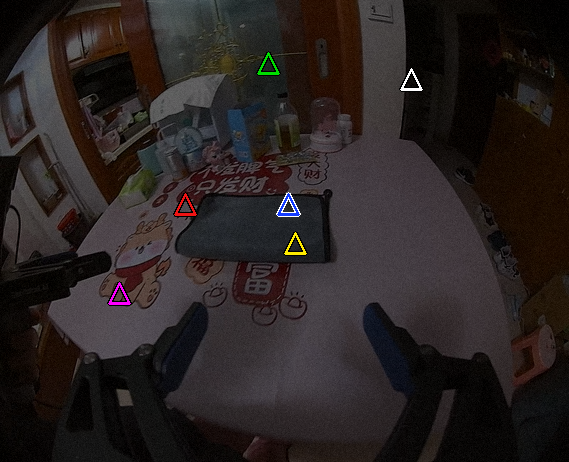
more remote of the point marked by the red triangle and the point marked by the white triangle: The point marked by the white triangle
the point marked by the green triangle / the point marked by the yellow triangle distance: 71.5 cm
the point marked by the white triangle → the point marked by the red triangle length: 314.0 cm
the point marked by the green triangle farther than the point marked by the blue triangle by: 13.2 cm
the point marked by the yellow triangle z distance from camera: 37.1 cm
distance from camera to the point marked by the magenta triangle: 36.5 cm
